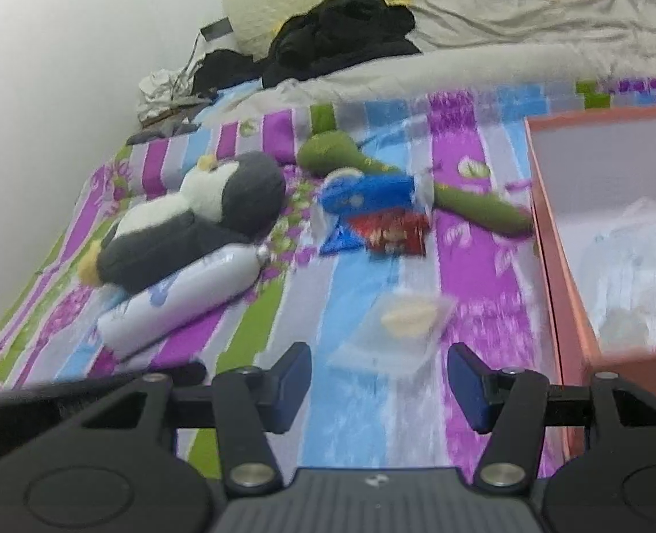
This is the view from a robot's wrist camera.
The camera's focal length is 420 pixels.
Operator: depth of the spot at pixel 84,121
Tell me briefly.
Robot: Its depth is about 1.48 meters.
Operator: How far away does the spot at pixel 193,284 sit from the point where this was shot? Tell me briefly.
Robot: I'd estimate 0.49 meters.
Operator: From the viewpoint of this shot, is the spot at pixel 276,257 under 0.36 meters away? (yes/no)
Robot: No
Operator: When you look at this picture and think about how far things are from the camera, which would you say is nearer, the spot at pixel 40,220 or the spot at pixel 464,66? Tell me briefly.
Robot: The spot at pixel 464,66, it seems.
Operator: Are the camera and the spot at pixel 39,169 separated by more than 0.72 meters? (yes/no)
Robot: Yes
